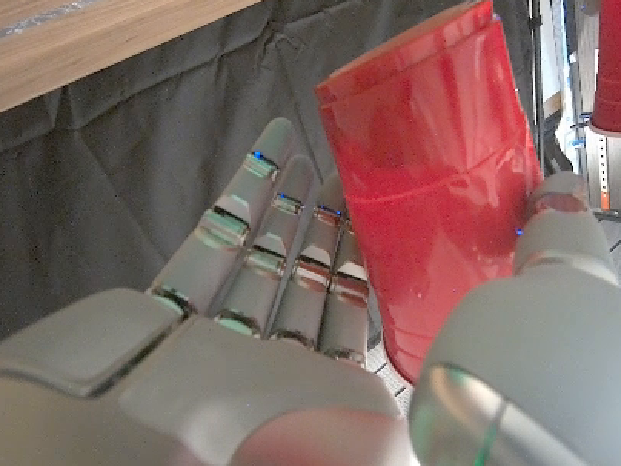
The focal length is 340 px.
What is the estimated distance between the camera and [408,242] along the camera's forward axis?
107mm

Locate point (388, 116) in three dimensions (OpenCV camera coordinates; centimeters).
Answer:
(2.2, -3.0, 9.6)

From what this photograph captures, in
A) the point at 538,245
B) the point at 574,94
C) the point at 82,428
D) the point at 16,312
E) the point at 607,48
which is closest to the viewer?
the point at 82,428

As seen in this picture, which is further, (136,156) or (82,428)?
(136,156)

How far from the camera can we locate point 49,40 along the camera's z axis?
42.9 centimetres

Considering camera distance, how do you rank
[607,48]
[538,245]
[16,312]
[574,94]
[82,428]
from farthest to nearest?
1. [574,94]
2. [16,312]
3. [607,48]
4. [538,245]
5. [82,428]

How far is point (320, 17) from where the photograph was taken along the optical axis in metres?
0.757

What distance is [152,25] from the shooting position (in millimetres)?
541

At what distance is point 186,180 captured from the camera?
0.705 metres

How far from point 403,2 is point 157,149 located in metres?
0.640

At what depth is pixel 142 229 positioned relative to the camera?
0.688 m

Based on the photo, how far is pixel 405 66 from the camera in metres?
0.091

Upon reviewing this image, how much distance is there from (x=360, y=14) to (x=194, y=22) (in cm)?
37.3

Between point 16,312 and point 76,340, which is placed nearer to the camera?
point 76,340

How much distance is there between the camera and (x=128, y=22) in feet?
1.607

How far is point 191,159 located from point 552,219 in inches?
27.33

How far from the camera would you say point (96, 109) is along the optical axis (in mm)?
629

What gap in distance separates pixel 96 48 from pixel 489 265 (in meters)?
0.599

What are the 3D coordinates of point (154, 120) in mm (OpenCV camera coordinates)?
(-287, -190, 667)

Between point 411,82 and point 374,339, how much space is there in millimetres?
943

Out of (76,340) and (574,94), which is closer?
(76,340)

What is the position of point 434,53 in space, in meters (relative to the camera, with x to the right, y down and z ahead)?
(0.031, -0.042, 0.087)

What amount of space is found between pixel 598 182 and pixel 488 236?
8.369 feet
